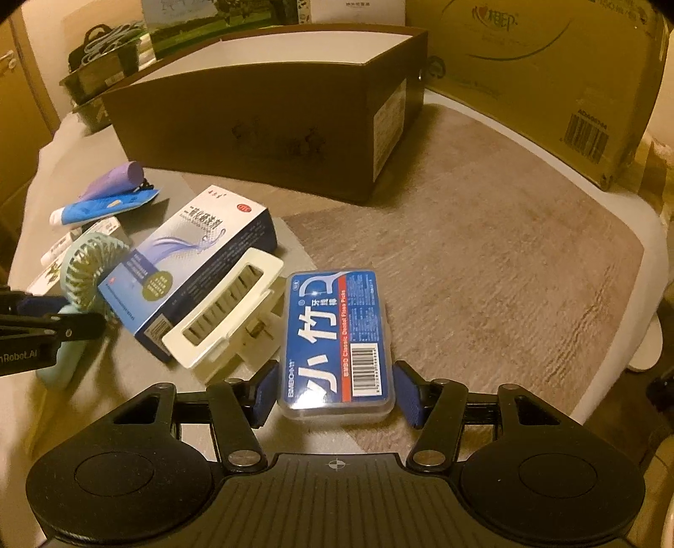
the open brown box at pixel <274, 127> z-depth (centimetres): 22
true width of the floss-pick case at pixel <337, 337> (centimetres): 5
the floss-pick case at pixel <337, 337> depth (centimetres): 14
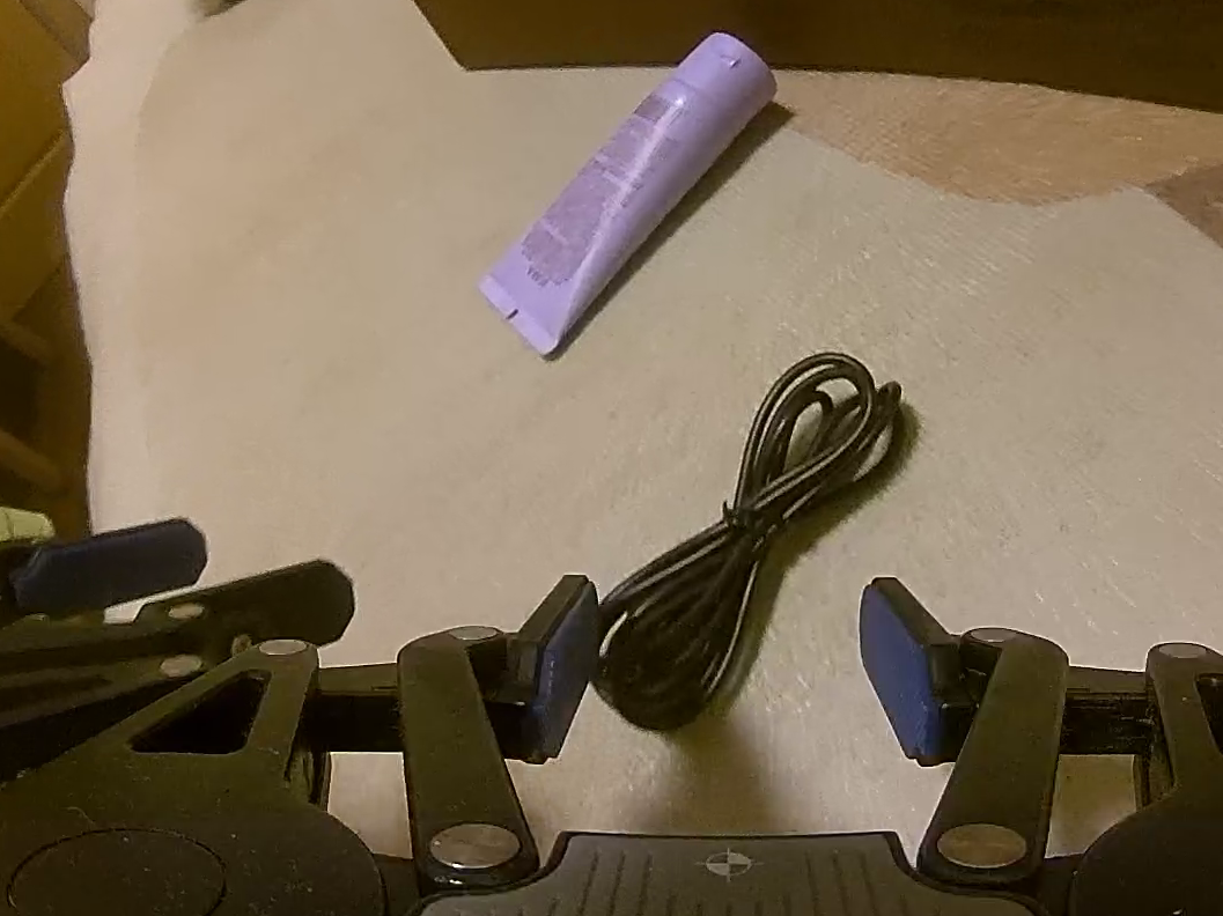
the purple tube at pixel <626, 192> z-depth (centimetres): 25
